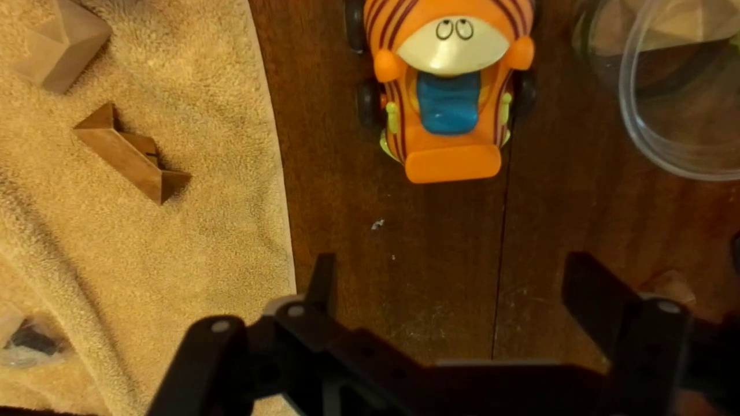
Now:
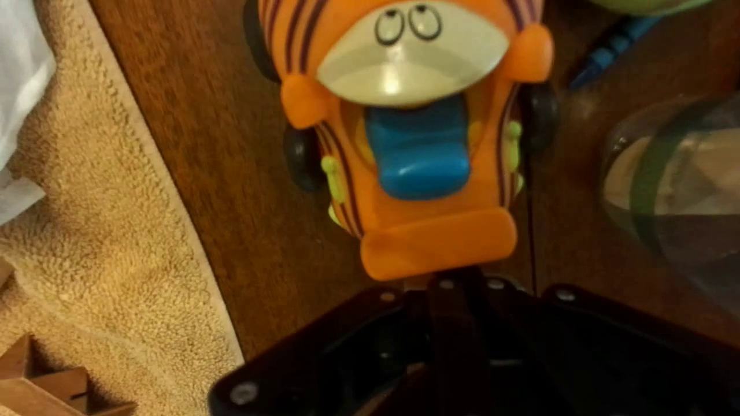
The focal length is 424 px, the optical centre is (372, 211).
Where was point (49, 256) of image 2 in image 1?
[141, 26]
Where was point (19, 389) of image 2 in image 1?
[108, 138]
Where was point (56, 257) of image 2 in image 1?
[146, 29]
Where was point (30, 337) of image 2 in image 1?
[112, 105]
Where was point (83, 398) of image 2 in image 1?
[154, 158]
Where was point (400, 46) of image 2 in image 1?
moved
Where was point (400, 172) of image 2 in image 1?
moved
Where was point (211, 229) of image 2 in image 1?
[267, 25]
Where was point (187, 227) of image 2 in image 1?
[249, 20]
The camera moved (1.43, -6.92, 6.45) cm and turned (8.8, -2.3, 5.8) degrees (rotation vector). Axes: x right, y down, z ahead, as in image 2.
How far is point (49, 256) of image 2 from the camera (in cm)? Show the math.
Same point in image 1: (141, 26)
Lens distortion: small
Without the rotation = (141, 26) rotated by (-8.8, 2.3, -5.8) degrees = (160, 123)
Parallax in y = 123 - 256 = -133 px
Pixels from centre = 123 - 211 = -88 px
Depth = (focal length * move down - pixels from centre * move ahead) / parallax = (424 * (-6.92) - (-88) * 6.45) / (-133) = (-2934.08 - (-567.6)) / (-133) = -2366.48 / (-133) = 17.8 cm
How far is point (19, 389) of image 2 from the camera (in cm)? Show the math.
Same point in image 1: (108, 138)
Lens distortion: small
Without the rotation = (108, 138) rotated by (-8.8, 2.3, -5.8) degrees = (131, 230)
Parallax in y = 230 - 389 = -159 px
Pixels from centre = 230 - 211 = 19 px
Depth = (focal length * move down - pixels from centre * move ahead) / parallax = (424 * (-6.92) - 19 * 6.45) / (-159) = (-2934.08 - 122.55) / (-159) = -3056.63 / (-159) = 19.2 cm
